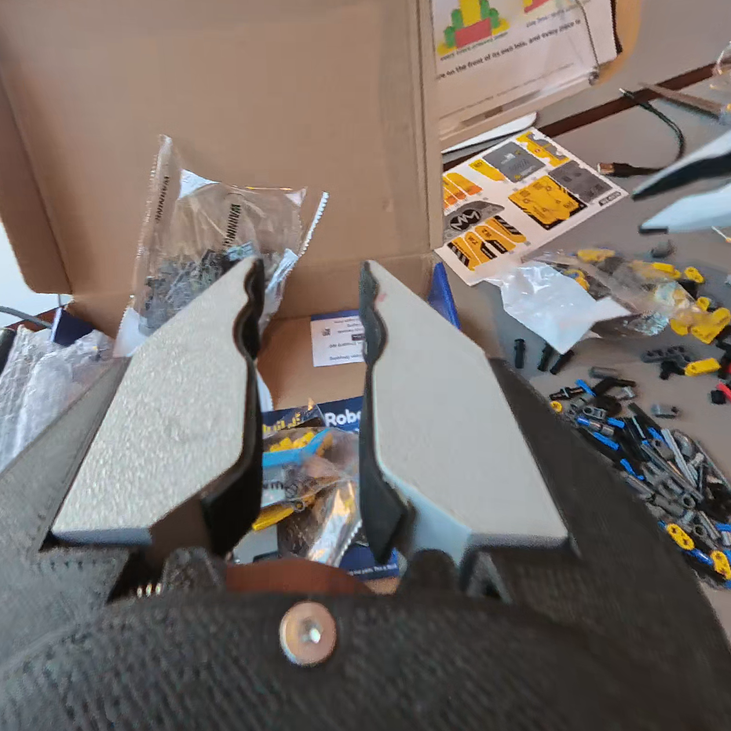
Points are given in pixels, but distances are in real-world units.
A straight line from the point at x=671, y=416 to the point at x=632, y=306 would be eighty-eight millimetres long.
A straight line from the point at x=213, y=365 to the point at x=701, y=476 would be three hundred sixty-nine millimetres long.
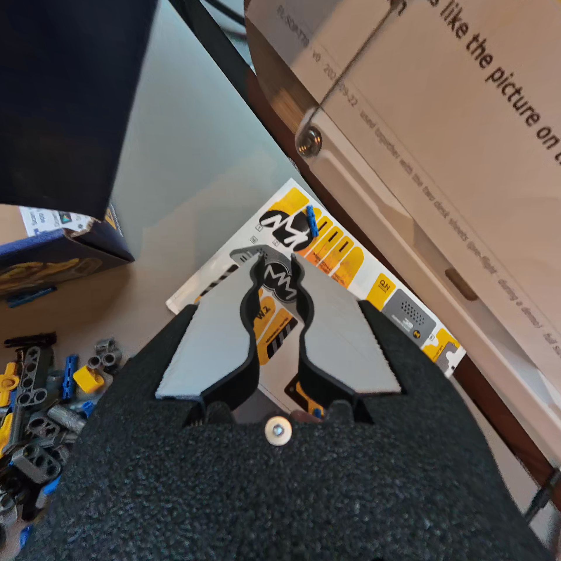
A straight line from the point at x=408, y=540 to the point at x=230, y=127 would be two hundred seventeen millimetres long.
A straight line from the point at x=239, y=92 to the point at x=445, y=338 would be two hundred forty-nine millimetres long.
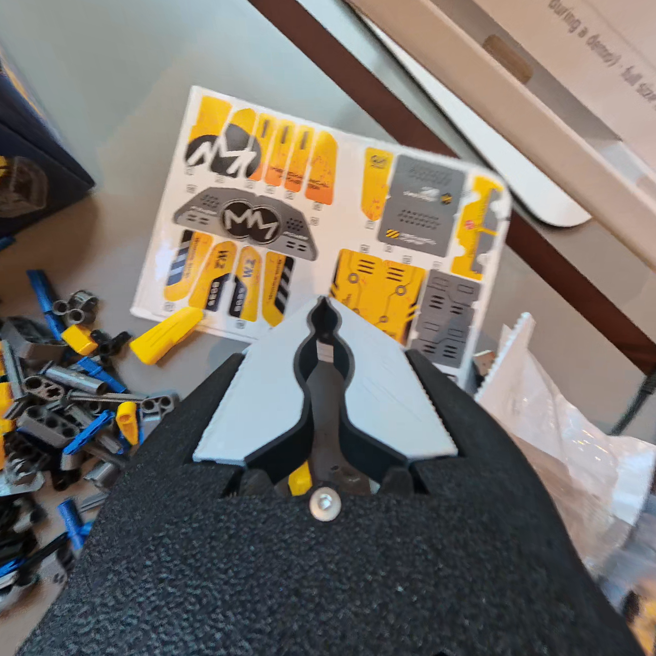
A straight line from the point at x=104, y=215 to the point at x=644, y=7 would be two hundred sixteen millimetres long.
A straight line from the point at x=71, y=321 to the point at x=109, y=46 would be one hundred forty-seven millimetres long.
